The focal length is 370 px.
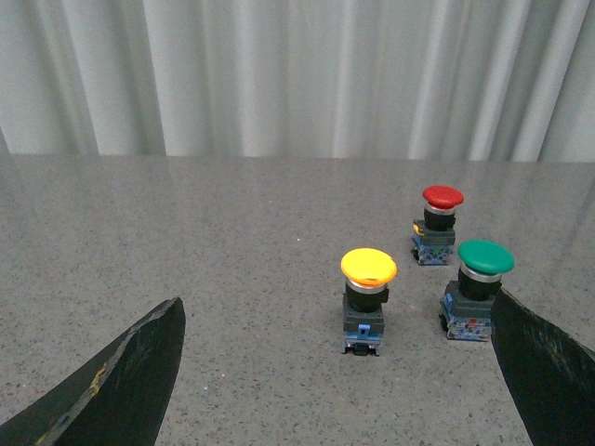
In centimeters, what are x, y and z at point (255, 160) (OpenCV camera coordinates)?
(-7.5, -12.2, 66.5)

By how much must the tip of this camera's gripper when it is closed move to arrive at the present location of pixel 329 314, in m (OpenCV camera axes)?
(0.019, 0.053, 0.218)

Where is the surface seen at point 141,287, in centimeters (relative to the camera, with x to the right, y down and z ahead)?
(-14.6, 5.6, 34.9)

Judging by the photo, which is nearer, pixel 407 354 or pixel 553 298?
pixel 407 354

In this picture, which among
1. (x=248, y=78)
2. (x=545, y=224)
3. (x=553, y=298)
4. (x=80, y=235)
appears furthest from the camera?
(x=248, y=78)

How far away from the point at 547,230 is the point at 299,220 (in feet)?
0.991

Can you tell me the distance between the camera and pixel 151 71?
0.623 meters

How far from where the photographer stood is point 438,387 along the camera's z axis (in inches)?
10.11

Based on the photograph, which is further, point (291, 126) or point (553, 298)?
point (291, 126)

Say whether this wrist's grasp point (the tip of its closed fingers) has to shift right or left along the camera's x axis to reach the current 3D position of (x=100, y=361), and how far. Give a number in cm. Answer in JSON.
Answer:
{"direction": "left", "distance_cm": 4.7}

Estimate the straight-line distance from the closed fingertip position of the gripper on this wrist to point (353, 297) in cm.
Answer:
16.3

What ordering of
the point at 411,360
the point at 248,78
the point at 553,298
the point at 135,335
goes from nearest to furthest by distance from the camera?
the point at 135,335 → the point at 411,360 → the point at 553,298 → the point at 248,78

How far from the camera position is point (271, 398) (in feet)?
0.817

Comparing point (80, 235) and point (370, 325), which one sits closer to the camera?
point (370, 325)

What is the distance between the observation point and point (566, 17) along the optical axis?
563 millimetres

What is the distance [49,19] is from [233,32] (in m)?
0.308

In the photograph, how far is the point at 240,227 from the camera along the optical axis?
0.451 m

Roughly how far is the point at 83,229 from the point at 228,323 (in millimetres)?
251

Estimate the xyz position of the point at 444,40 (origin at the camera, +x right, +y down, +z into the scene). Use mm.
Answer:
(230, -293, 573)

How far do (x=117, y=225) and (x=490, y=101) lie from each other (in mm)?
610

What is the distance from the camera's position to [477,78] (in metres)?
0.622

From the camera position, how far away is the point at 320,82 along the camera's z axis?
0.626 m

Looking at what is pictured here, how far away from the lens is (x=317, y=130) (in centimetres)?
66.2

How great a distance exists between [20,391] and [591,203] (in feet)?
2.214

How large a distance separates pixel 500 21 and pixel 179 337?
27.02 inches

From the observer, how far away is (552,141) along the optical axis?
0.671 meters

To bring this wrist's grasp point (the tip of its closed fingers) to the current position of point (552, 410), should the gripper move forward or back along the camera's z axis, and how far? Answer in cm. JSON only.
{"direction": "back", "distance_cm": 2.4}
